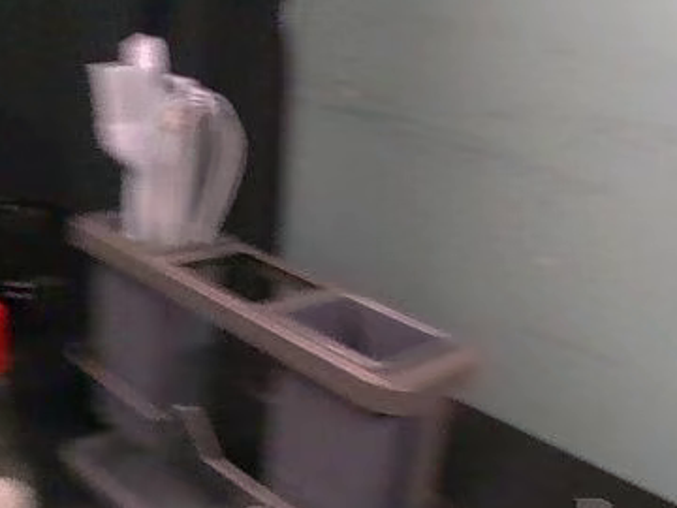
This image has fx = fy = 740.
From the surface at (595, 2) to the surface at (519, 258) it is thirty centimetres.
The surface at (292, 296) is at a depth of thirty-four centimetres.
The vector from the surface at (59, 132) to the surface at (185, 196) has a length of sixty-two centimetres.
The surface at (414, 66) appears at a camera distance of ninety-three centimetres.
